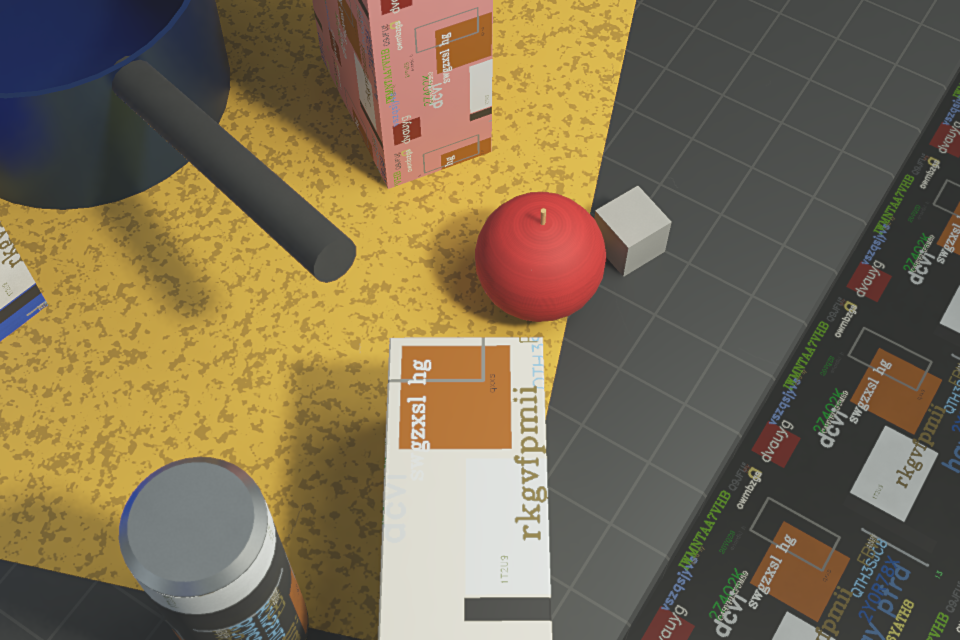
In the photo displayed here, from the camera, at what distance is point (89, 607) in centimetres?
57.8

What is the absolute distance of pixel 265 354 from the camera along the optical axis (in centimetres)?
64.1

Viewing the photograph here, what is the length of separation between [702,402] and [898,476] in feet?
3.57

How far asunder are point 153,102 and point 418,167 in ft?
0.50

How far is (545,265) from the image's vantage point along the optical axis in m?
0.60

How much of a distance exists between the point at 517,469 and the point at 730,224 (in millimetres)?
225

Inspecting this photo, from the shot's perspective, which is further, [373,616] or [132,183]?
[132,183]

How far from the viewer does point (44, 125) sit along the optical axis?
622 mm

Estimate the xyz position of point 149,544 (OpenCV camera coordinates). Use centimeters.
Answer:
(-11.6, 7.9, 45.1)

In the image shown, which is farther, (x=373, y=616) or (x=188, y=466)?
(x=373, y=616)

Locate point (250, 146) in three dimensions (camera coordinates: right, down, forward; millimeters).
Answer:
(-126, -96, 706)

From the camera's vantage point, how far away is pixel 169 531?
453 mm

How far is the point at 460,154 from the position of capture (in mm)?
693

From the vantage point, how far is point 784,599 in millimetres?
1541

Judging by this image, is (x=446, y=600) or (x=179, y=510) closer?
(x=179, y=510)

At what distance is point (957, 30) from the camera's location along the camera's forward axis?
0.75 meters

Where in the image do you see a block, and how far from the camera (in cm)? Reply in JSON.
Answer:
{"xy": [632, 230], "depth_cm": 64.6}

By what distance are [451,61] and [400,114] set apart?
1.52 inches
